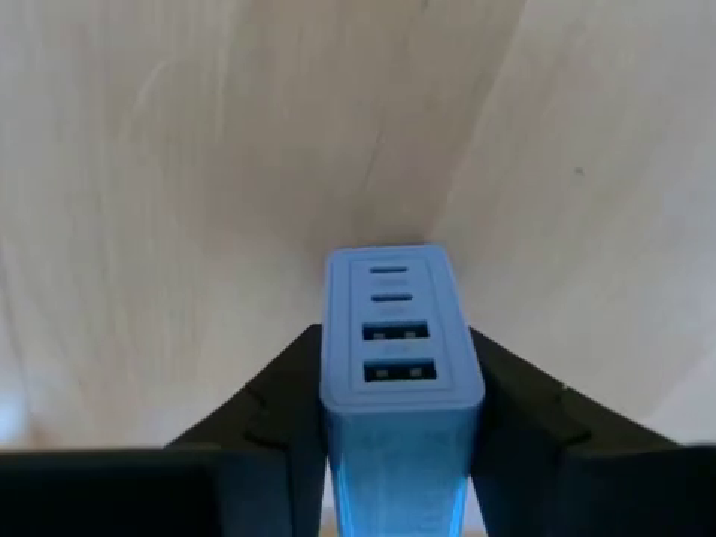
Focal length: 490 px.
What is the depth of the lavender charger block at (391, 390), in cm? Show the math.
Actual size ≈ 2.6 cm
Opposite edges: (319, 390), (484, 390)
Apparent size = 484 - 319 = 165 px
Distance from the camera = focal length · actual size / apparent size = 490 · 2.6 / 165 = 7.7 cm
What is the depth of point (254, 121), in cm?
9.1
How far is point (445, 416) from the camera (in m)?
0.074
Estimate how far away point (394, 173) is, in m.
0.099
